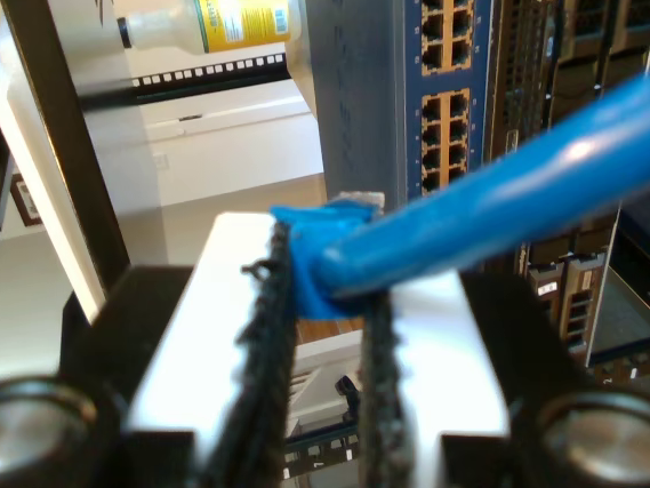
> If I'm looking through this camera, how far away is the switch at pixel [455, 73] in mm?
362
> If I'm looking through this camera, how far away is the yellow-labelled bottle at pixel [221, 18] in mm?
846
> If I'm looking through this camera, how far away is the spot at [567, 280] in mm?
465
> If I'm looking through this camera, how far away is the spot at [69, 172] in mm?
323
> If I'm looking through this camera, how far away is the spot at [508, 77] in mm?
364
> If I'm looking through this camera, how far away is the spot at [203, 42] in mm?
862
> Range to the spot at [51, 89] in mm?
297
